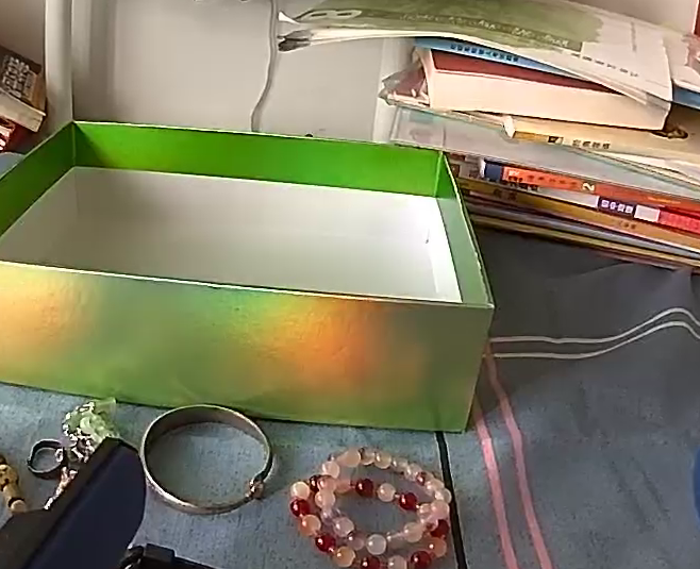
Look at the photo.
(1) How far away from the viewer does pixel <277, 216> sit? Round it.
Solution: ~46 centimeters
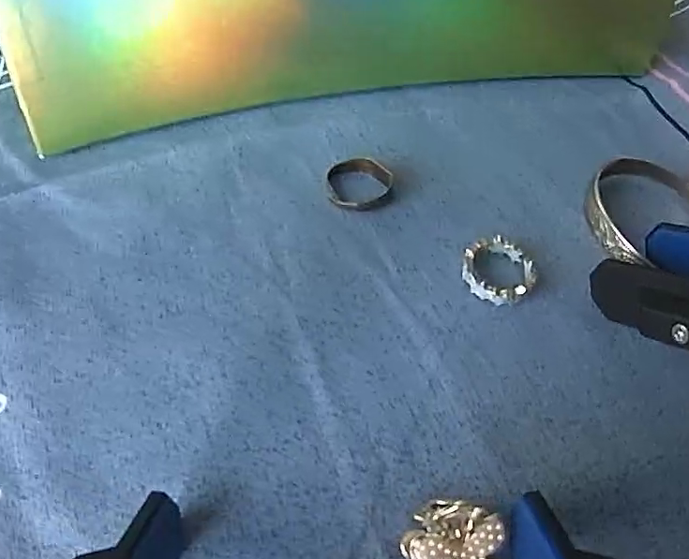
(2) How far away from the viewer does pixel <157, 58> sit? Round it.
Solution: ~17 centimeters
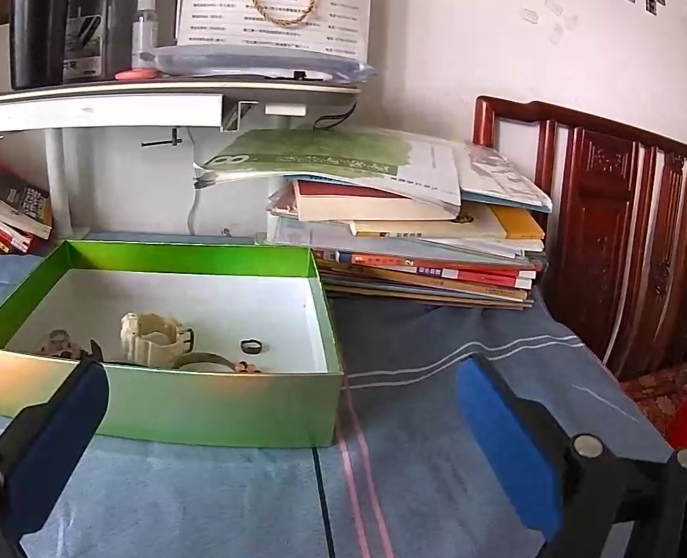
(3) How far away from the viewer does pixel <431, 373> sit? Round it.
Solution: ~37 centimeters
